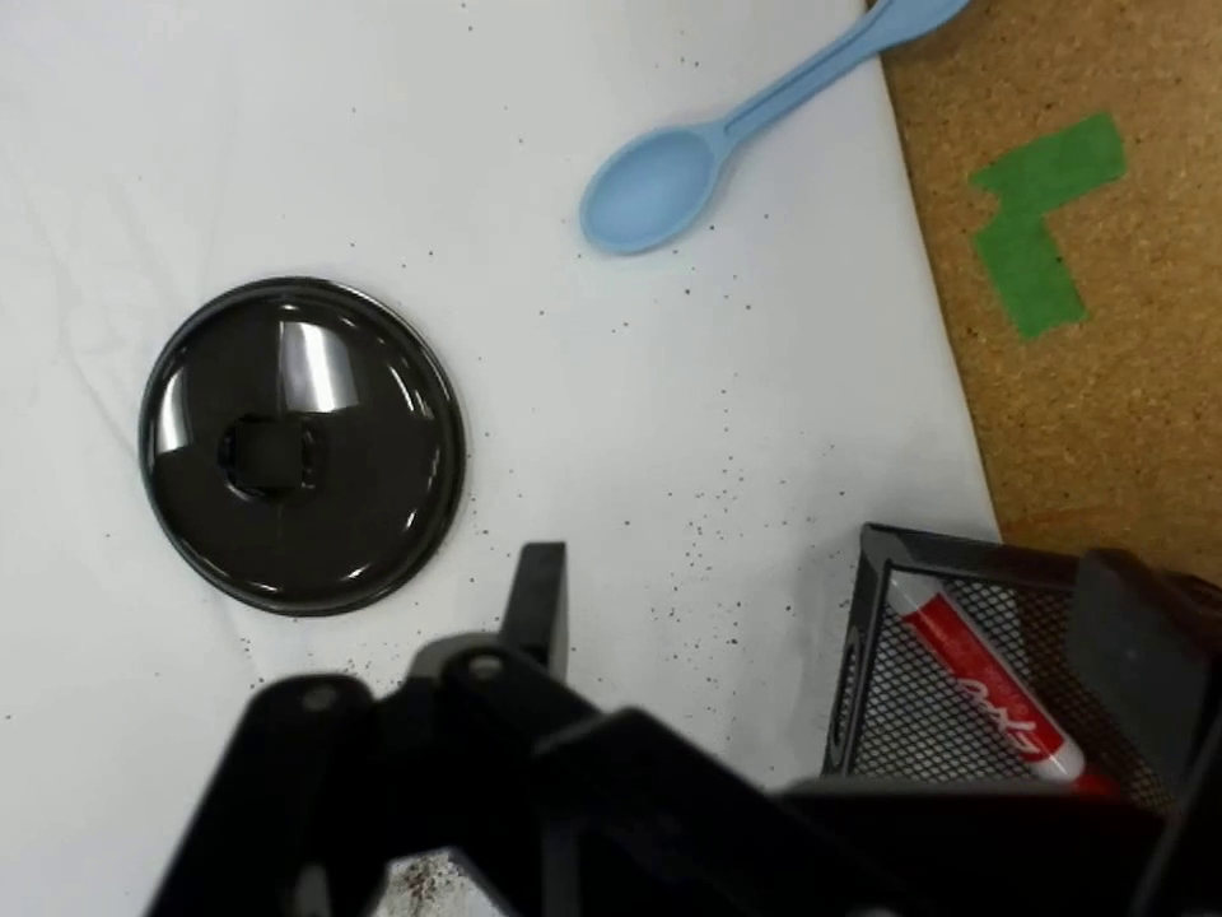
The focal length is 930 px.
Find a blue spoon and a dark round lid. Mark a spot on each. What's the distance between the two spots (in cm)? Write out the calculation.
Blue spoon: pixel (652, 192), depth: about 31.3 cm
Dark round lid: pixel (371, 510), depth: about 33.2 cm
Offset across the image: about 14.7 cm
Depth offset = 33.2 - 31.3 = 1.9 cm
Total distance = sqrt(offset across the image^2 + depth offset^2) = sqrt(14.7^2 + 1.9^2) = 14.8 cm
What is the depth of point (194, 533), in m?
0.34
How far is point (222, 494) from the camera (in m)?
0.34
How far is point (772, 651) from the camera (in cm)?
32.9
